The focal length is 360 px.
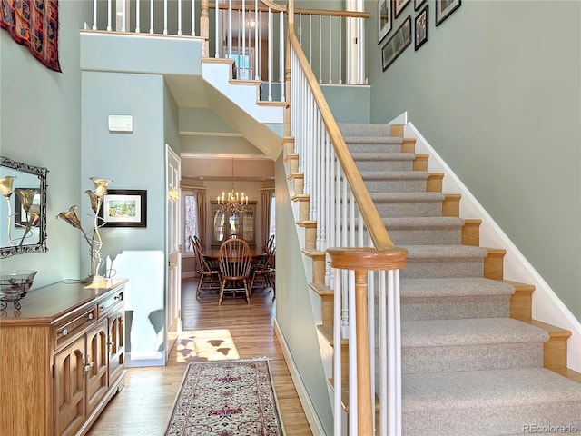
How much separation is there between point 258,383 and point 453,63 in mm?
3043

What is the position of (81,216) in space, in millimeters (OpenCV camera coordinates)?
(-1867, -12, 3209)

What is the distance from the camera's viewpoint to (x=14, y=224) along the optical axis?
218cm

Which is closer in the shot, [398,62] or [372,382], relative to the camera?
[372,382]

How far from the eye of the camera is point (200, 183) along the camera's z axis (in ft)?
30.0

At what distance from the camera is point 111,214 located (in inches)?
129

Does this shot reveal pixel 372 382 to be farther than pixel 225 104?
No

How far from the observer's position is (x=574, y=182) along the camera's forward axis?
6.00ft

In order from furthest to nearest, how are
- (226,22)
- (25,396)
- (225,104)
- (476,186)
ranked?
(226,22)
(225,104)
(476,186)
(25,396)

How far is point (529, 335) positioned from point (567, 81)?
1.33m

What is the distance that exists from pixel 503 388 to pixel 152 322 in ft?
9.25

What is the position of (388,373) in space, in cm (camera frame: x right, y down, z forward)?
(32, 52, 120)

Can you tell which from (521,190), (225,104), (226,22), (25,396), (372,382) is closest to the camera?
(372,382)

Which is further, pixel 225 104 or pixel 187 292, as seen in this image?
pixel 187 292

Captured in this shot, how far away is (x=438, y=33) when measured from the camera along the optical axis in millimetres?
3131

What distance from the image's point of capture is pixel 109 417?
96.6 inches

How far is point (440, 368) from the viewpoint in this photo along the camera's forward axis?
5.92ft

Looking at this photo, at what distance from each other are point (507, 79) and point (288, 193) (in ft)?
5.72

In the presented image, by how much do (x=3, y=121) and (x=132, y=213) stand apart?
1305 millimetres

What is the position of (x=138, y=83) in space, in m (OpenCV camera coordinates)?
(-1.38, -1.23, 3.28)

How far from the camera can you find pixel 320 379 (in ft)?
6.46

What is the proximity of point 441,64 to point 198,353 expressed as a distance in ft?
11.5

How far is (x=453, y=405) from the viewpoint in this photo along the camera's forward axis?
1517 mm
